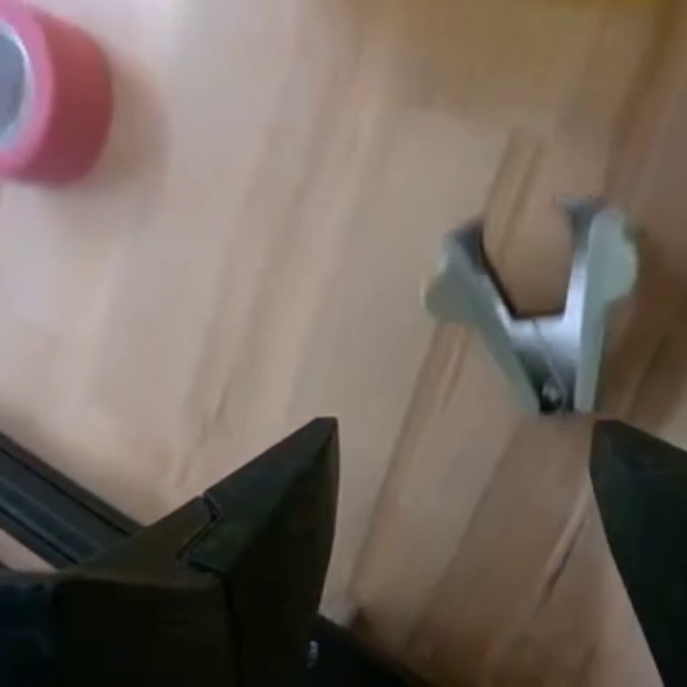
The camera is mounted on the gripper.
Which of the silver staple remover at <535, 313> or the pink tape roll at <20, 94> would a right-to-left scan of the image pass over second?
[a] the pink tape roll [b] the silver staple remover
a
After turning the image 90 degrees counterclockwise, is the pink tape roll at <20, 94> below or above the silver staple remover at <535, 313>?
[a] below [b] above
a
